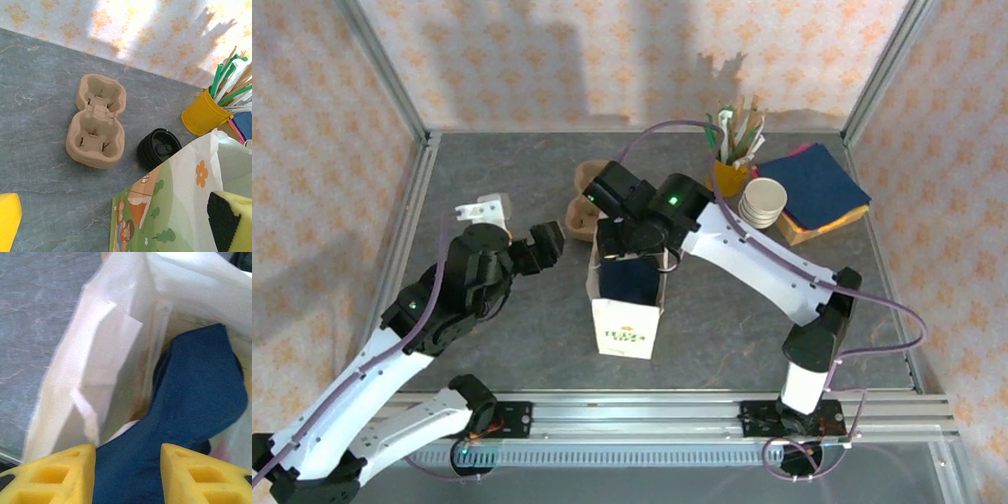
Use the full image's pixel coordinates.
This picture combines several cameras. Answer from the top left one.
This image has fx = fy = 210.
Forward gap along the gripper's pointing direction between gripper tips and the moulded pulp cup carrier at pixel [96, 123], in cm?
That'd be 30.5 cm.
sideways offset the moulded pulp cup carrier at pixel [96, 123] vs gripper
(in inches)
Roughly 1.3 in left for the moulded pulp cup carrier at pixel [96, 123].
